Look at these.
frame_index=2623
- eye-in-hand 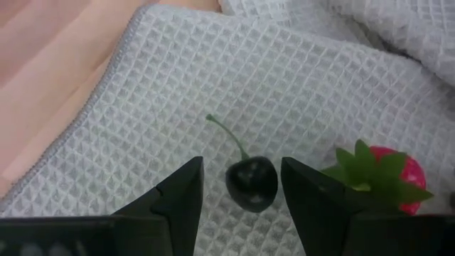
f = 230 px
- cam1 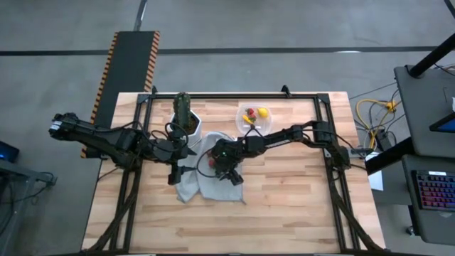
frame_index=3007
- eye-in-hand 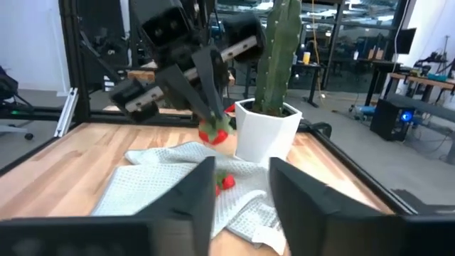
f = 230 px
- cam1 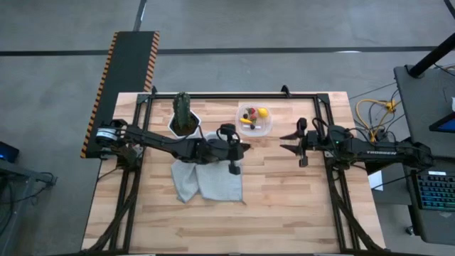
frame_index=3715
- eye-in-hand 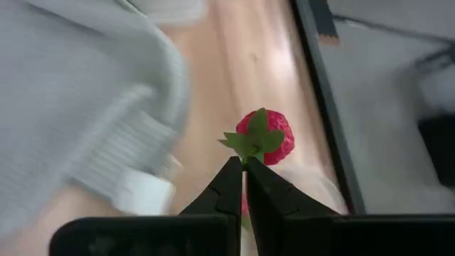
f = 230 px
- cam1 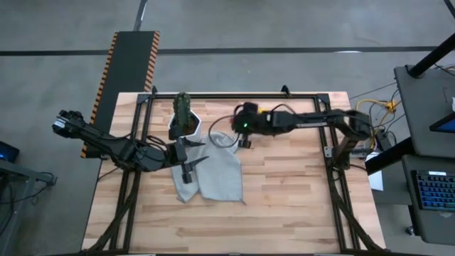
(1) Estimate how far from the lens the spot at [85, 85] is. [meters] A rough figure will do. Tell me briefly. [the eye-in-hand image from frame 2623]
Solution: Close to 0.15 m.
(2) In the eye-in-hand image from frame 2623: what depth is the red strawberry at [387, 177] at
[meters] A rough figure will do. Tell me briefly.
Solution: It's roughly 0.09 m from the lens.
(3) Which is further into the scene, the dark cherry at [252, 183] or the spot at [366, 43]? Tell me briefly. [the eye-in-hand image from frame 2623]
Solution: The spot at [366, 43] is the farther one.
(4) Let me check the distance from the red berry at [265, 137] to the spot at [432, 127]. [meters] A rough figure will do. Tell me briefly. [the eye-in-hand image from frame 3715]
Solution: My estimate is 2.68 m.
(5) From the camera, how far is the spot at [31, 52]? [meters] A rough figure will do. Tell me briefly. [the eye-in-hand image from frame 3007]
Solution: Somewhere near 3.60 m.
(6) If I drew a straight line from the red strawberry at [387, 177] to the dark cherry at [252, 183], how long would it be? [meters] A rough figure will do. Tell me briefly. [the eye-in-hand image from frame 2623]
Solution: They're about 0.06 m apart.
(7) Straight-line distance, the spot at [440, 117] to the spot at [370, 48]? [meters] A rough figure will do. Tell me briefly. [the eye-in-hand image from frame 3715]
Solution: That's roughly 0.93 m.
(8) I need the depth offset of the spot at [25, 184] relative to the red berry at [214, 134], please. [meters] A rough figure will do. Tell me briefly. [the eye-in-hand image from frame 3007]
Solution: Close to 0.17 m.
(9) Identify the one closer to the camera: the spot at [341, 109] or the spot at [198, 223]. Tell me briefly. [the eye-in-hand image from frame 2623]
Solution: The spot at [198, 223], it seems.
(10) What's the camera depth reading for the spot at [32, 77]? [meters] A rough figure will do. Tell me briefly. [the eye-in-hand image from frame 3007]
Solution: About 3.74 m from the camera.
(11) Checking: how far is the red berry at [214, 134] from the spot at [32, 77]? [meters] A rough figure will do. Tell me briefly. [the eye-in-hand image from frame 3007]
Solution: Around 4.77 m.
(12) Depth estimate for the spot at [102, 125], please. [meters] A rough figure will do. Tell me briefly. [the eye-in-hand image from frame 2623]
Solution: It's roughly 0.14 m from the lens.
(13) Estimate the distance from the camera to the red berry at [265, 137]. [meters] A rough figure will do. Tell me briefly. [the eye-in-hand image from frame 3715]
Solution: It's 0.12 m away.
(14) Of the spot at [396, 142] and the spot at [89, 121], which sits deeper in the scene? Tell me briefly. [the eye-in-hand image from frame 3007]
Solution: That would be the spot at [396, 142].
